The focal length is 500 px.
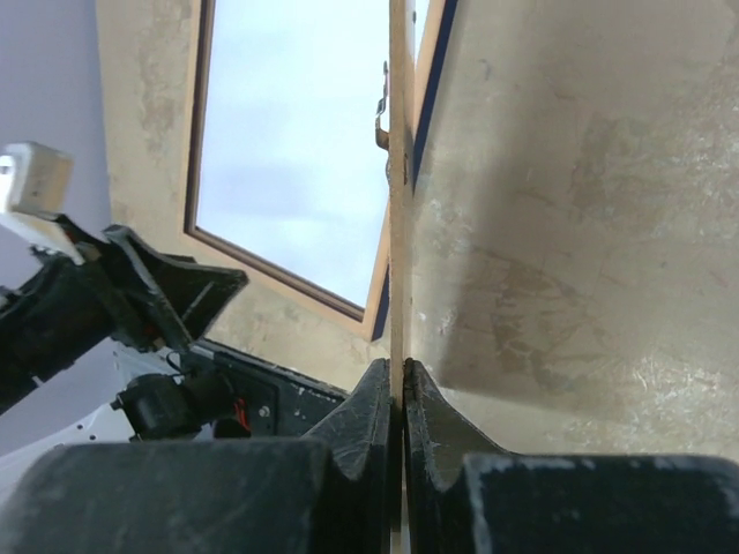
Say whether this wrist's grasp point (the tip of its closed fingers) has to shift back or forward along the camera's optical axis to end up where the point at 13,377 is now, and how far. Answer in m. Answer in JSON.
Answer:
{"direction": "forward", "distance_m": 0.170}

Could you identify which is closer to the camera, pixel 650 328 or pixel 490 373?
pixel 650 328

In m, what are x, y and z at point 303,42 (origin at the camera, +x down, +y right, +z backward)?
(-0.243, -0.068, -0.526)

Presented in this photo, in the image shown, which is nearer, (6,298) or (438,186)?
(6,298)

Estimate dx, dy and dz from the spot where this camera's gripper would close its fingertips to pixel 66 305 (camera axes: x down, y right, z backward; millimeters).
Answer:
(-10, -204, -187)

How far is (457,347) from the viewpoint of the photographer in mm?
470

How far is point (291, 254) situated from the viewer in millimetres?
585

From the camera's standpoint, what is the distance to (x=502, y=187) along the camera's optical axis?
1.376 feet

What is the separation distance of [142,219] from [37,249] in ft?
1.45

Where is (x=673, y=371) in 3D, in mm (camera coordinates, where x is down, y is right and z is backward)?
(71, 229, -359)

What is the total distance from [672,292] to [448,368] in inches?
8.24

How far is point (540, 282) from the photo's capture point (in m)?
0.41

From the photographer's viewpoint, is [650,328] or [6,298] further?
[650,328]

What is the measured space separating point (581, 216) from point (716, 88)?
12.2 centimetres

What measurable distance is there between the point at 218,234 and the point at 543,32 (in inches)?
17.80

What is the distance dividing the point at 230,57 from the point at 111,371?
0.57 m

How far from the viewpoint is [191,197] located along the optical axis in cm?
67.8

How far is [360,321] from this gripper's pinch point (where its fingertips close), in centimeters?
38.5

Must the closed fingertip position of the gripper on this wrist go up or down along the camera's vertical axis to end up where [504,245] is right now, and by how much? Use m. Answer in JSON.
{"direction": "up", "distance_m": 0.056}

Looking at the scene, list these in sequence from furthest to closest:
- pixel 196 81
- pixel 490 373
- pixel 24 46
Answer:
pixel 24 46 > pixel 196 81 > pixel 490 373

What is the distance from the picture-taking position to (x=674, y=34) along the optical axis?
1.073 ft

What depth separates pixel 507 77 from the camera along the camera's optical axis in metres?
0.40

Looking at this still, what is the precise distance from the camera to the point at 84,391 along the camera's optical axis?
0.85 metres

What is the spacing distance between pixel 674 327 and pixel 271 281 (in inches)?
16.64

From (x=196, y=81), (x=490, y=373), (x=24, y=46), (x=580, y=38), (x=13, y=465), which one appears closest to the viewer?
(x=580, y=38)

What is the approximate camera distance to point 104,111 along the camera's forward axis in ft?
2.56

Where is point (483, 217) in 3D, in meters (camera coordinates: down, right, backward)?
(-0.052, 0.100, -0.435)
